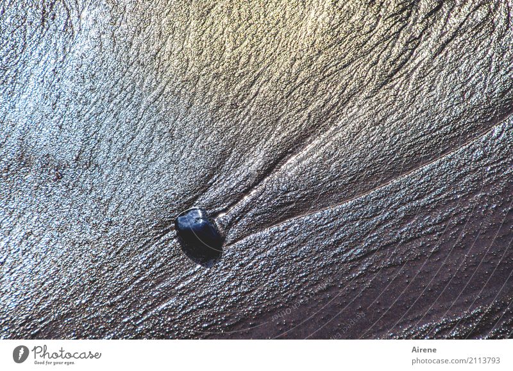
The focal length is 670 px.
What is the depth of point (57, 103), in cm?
54.1
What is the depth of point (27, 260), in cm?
48.1
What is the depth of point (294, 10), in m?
0.551
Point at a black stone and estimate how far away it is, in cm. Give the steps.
Location: (199, 236)
Edges: (185, 211), (213, 263)
Apparent span = √((213 − 185)² + (263 − 211)²) = 59 px
Physical span ≈ 4.2 cm
Distance from the camera = focal length × physical span / apparent span = 670 × 4.2 / 59 = 47.7 cm
